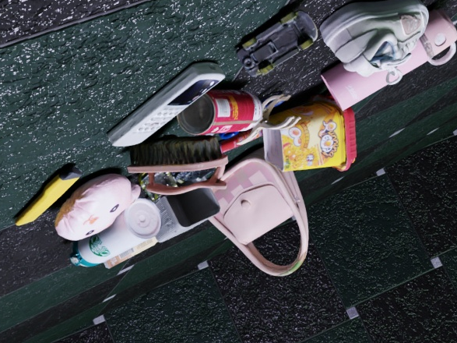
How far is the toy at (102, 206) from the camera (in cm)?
100.9
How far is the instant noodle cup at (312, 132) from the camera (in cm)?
115.2
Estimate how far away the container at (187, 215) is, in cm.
124.9
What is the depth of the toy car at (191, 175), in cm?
115.9
